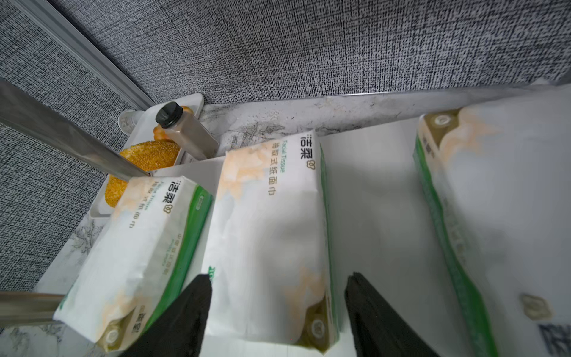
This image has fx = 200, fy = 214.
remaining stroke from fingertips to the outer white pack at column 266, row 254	27 mm
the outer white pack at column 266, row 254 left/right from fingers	8 mm left
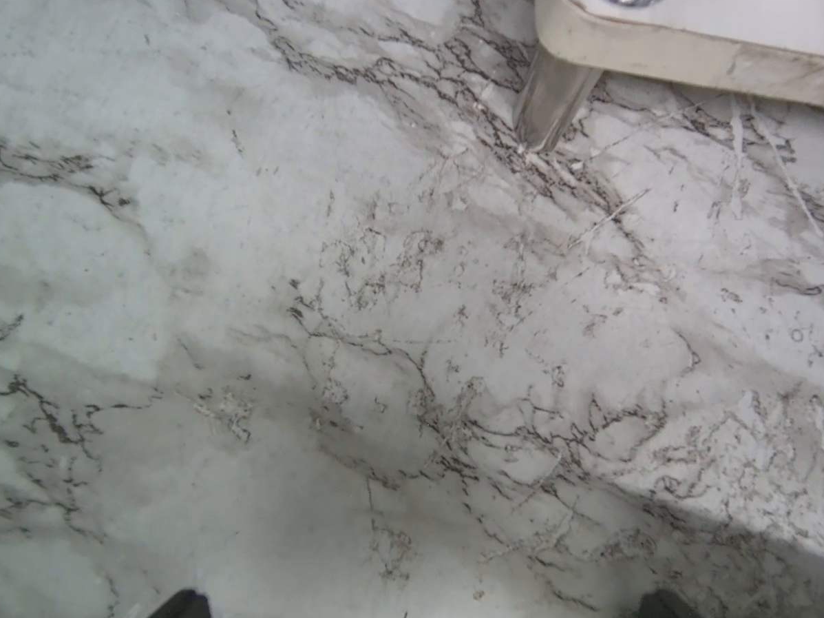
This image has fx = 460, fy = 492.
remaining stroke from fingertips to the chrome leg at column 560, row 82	112 mm
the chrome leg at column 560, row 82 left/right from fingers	48 mm right
